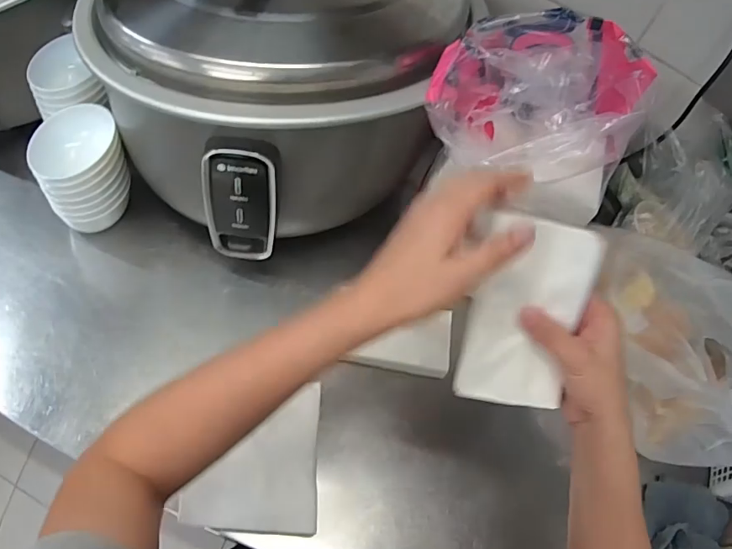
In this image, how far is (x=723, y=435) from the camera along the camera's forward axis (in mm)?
443

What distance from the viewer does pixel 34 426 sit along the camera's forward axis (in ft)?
1.480

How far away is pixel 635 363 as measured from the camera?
489 millimetres

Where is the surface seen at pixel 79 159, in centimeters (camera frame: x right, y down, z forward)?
(-32.2, -13.5, 51.0)

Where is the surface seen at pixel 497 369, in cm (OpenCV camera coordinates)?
(9.4, 6.8, 36.0)

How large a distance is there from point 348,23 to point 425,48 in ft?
0.240

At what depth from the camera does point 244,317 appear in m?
0.573

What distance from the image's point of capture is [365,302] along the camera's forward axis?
31.4 centimetres

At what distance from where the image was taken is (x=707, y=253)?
668mm

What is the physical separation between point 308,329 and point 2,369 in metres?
0.408

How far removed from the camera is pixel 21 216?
574mm

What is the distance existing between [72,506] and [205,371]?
12.2 cm

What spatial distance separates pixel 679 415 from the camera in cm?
48.0

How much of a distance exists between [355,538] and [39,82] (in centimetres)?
63.6

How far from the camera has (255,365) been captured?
12.00 inches

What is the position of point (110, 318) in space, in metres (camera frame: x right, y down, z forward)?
(-0.289, 0.045, 0.533)

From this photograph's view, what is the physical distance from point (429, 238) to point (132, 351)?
37.6 centimetres
